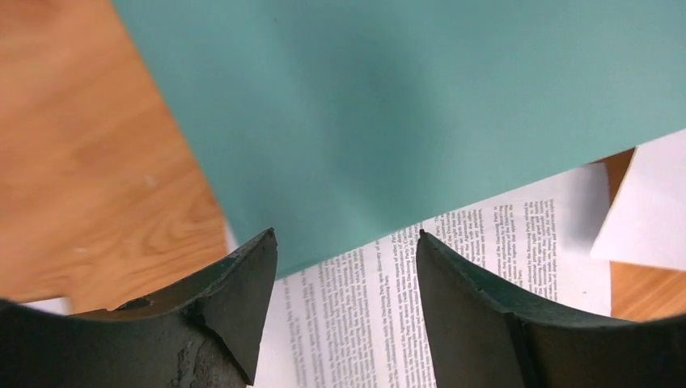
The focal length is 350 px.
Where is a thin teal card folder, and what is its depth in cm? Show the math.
Pixel: (370, 112)
Endpoints: (185, 138), (654, 138)
Apparent size = 654 - 185 = 469 px
Actual size ≈ 34.8 cm
Distance from the camera = focal length · actual size / apparent size = 350 · 34.8 / 469 = 26.0 cm
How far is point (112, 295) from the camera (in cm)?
22.9
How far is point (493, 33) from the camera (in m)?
0.235
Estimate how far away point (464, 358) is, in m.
0.089
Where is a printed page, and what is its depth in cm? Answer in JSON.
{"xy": [344, 339], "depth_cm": 25.5}
